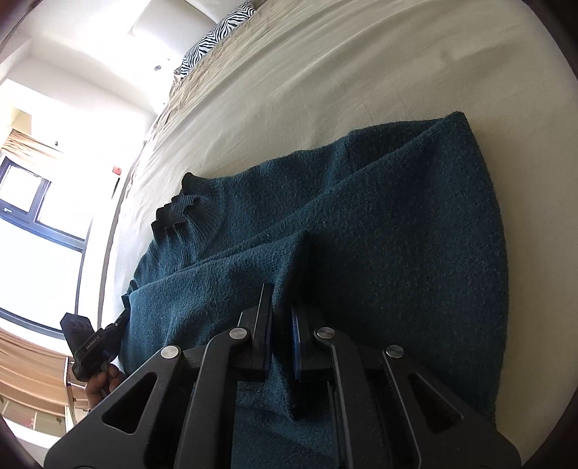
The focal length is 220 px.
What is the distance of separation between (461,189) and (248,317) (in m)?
0.105

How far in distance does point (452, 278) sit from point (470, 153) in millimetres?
55

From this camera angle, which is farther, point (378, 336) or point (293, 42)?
point (293, 42)

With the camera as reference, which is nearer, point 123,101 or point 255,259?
point 255,259

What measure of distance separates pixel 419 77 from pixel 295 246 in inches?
5.53

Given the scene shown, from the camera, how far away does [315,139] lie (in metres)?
0.145

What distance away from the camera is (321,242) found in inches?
4.34

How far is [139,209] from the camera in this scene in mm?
436

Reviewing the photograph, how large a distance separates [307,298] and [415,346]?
5.7 cm

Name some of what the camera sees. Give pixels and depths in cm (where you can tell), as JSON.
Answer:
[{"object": "dark teal knit sweater", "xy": [397, 230], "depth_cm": 8.8}, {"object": "window", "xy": [36, 216]}]

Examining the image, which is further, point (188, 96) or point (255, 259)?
point (188, 96)

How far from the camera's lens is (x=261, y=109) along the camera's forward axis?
210mm

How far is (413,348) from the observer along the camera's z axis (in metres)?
0.072

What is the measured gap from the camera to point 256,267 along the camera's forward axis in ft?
0.410

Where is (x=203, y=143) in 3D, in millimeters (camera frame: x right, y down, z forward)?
(-120, -130, 283)

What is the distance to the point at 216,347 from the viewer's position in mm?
64

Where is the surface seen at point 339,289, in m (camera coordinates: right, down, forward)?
(0.024, 0.026, 0.099)

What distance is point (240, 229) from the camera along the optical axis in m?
0.156
